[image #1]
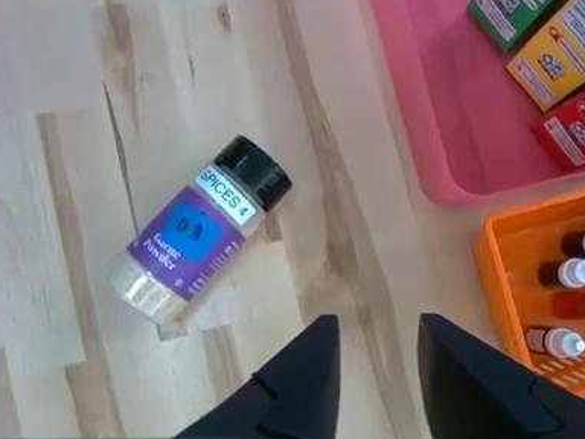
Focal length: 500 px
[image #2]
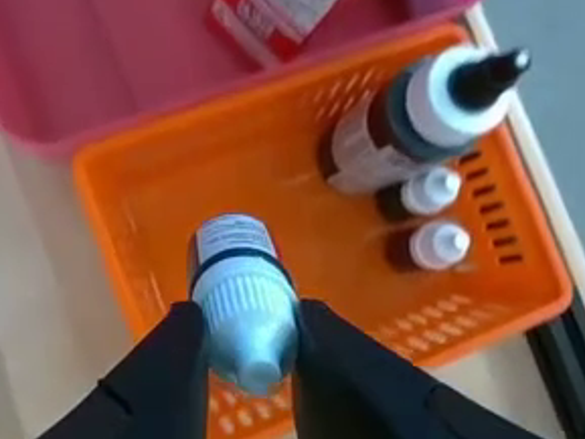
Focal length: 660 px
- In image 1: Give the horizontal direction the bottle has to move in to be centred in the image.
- Right.
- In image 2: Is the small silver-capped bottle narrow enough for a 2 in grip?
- Yep.
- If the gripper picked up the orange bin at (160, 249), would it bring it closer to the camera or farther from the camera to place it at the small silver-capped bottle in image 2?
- Closer.
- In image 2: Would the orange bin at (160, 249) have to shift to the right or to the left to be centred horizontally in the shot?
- Right.
